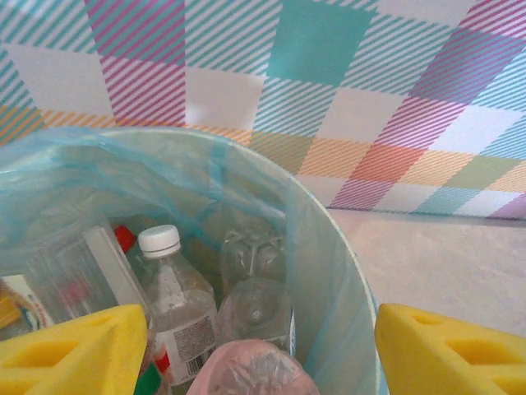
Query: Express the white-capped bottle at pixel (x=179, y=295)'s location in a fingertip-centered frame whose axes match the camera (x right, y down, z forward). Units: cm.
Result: (-6.4, 4.3, 16.7)
